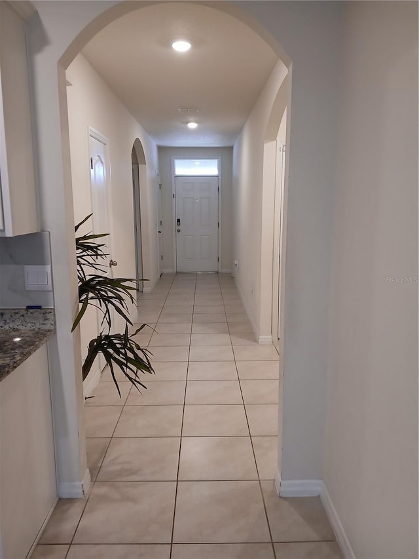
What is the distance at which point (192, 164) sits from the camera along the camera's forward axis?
25.5 feet

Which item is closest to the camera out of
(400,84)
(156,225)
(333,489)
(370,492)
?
(400,84)

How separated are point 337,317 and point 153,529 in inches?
49.0

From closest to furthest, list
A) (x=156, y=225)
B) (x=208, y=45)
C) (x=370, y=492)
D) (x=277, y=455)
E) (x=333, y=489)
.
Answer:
(x=370, y=492), (x=333, y=489), (x=277, y=455), (x=208, y=45), (x=156, y=225)

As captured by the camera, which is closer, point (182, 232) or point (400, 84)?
point (400, 84)

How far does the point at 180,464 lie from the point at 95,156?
7.78ft

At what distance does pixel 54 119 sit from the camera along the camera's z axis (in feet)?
5.57

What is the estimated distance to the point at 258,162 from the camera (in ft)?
13.3

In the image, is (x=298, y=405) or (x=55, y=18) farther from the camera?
(x=298, y=405)

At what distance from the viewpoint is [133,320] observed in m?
4.79

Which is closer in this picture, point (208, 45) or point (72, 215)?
point (72, 215)

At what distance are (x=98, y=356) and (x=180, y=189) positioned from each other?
5.10 meters

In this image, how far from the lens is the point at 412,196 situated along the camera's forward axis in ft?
3.63

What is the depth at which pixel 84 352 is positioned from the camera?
290 cm

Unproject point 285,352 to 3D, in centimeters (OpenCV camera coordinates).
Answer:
(36, 34, 189)

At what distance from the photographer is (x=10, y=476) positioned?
146cm

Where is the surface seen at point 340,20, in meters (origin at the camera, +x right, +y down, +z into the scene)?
(0.54, -1.07, 1.66)

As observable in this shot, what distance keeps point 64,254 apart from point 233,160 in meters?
5.91

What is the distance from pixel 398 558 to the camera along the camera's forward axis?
1.17 m

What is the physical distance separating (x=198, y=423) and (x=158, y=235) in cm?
523

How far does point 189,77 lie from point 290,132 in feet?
6.61

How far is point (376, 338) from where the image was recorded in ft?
4.40

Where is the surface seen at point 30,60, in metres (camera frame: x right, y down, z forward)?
(-0.74, -0.91, 1.66)
